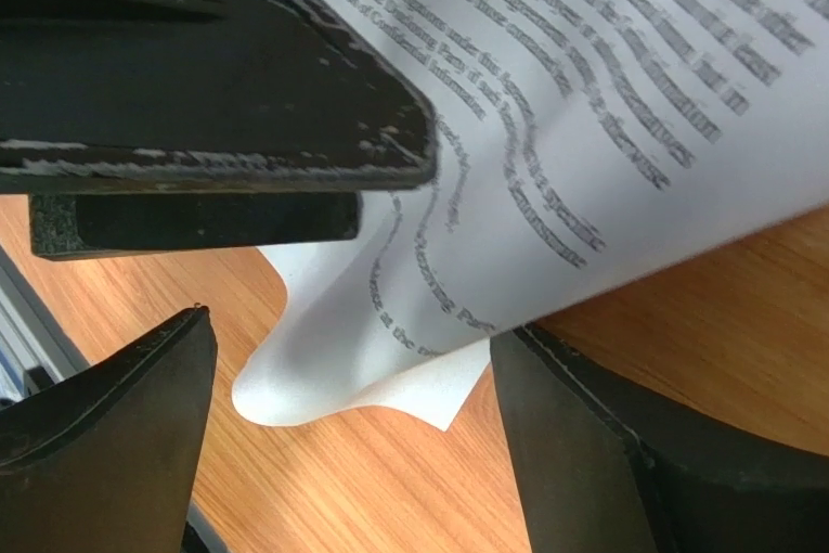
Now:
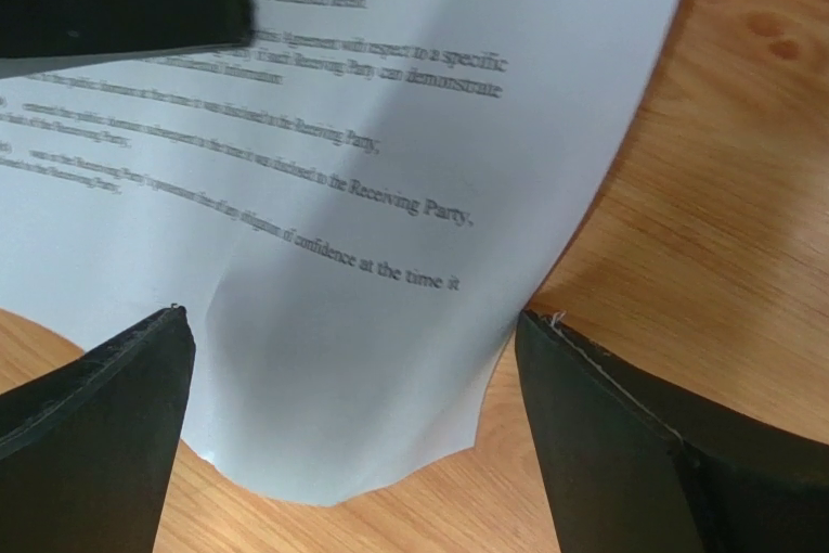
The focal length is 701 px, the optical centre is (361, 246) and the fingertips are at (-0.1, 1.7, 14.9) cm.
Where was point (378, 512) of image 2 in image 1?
[416, 479]
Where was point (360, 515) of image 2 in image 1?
[402, 480]
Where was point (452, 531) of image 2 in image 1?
[477, 506]
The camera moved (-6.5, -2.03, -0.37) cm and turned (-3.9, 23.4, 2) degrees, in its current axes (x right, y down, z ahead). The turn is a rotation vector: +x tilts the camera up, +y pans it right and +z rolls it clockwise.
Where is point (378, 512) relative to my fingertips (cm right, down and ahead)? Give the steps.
Match in image 1: (416, 479)
Lens distortion: small
Corrected for the turn = (416, 479) rotated by (3.9, -23.4, -2) degrees = (130, 440)
Shift in x = 130 - 378 = -248 px
Pixels from centre = 130 - 361 = -231 px
Depth = (focal length × move right - pixels from centre × move ahead) / shift = (701 × (-6.5) - (-231) × (-0.37)) / (-248) = (-4556.5 - 85.47) / (-248) = -4641.97 / (-248) = 18.7 cm
Right of the camera = (x - centre x) × depth / focal length = (378 - 361) × 18.7 / 701 = 0.5 cm
Down from the camera = (y - centre y) × depth / focal length = (512 - 246) × 18.7 / 701 = 7.1 cm
From the fingertips = (right, down, depth) - fingertips = (0.5, 7.1, 18.7) - (-0.1, 1.7, 14.9) = (0.6, 5.4, 3.8) cm
Is that point where the fingertips would close? no
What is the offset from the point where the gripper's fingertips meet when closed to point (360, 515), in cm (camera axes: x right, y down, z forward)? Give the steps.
Match in image 1: (402, 480)
Lens distortion: small
Corrected for the turn = (402, 480) rotated by (3.9, -23.4, -2) degrees = (115, 443)
Shift in x = 115 - 360 = -245 px
Pixels from centre = 115 - 361 = -246 px
Depth = (focal length × move right - pixels from centre × move ahead) / shift = (701 × (-6.5) - (-246) × (-0.37)) / (-245) = (-4556.5 - 91.02) / (-245) = -4647.52 / (-245) = 19.0 cm
Right of the camera = (x - centre x) × depth / focal length = (360 - 361) × 19.0 / 701 = 0.0 cm
Down from the camera = (y - centre y) × depth / focal length = (515 - 246) × 19.0 / 701 = 7.3 cm
From the fingertips = (right, down, depth) - fingertips = (0.0, 7.3, 19.0) - (-0.1, 1.7, 14.9) = (0.1, 5.6, 4.1) cm
Is that point where the fingertips would close? no
